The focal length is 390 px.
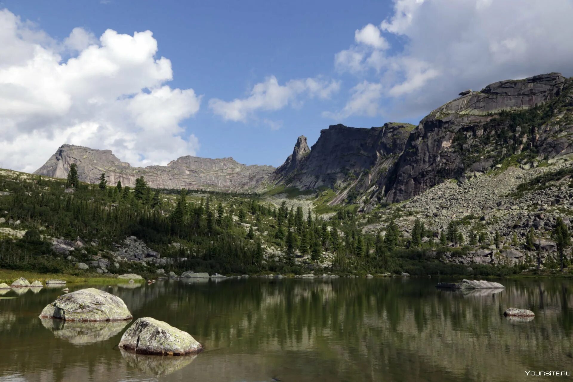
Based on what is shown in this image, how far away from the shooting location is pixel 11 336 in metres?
32.8

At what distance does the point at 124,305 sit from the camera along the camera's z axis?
146ft

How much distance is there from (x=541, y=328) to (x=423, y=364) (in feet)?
78.7

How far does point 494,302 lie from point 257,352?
184 ft

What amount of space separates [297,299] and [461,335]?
1439 inches

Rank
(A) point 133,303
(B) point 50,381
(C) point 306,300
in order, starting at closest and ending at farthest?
(B) point 50,381 < (A) point 133,303 < (C) point 306,300

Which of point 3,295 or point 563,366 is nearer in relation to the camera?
point 563,366

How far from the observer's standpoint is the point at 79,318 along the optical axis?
1642 inches

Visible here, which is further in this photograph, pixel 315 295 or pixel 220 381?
pixel 315 295

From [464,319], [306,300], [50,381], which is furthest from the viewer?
[306,300]

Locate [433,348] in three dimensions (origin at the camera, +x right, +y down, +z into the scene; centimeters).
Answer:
(1220, 1309, 3219)

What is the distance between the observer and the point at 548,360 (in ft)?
92.6

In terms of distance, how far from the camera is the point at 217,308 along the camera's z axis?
5581cm

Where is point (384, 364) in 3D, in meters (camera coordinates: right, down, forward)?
(6.73, 11.93, 26.62)

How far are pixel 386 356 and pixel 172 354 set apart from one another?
51.9 feet

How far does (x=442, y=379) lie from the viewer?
76.5 feet

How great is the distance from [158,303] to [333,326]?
29618mm

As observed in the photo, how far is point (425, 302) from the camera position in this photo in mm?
67688

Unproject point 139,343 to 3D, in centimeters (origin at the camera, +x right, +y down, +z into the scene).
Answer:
(-1080, 1124, 2850)

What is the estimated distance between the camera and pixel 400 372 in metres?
24.6

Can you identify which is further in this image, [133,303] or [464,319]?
[133,303]

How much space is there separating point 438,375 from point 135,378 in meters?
18.2

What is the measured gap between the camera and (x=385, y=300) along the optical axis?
232ft
